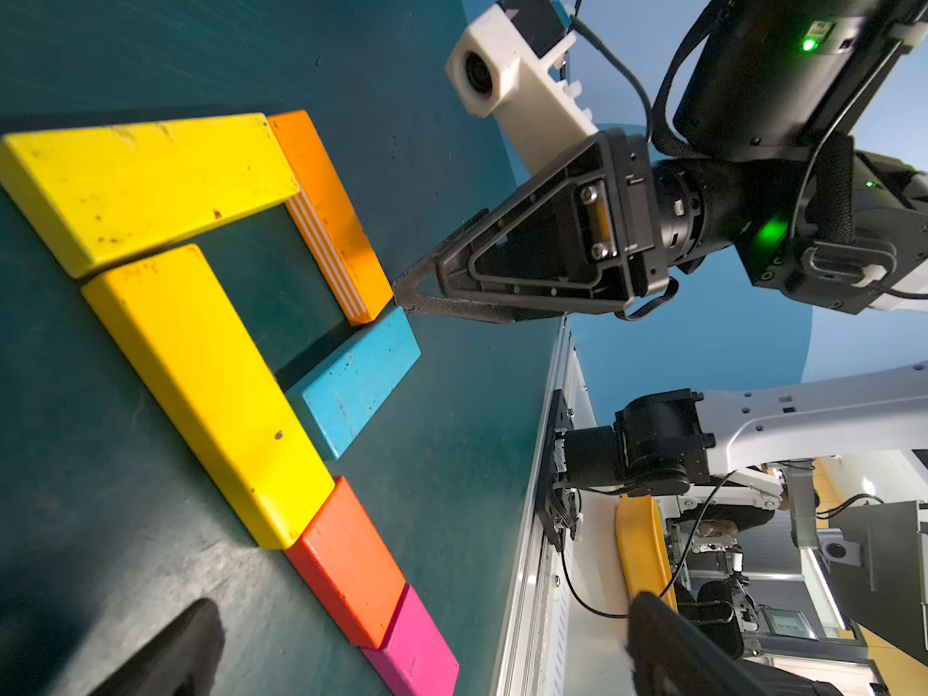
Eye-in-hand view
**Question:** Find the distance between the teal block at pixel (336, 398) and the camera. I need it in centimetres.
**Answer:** Roughly 16.1 cm from the viewpoint.

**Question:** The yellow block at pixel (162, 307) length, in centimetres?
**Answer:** That's around 8.9 cm.

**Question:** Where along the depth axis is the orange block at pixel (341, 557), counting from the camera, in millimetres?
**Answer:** 150 mm or so.

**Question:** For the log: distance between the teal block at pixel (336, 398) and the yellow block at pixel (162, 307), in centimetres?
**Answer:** I get 6.8 cm.

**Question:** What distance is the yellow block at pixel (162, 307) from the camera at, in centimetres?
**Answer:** About 10.9 cm from the camera.

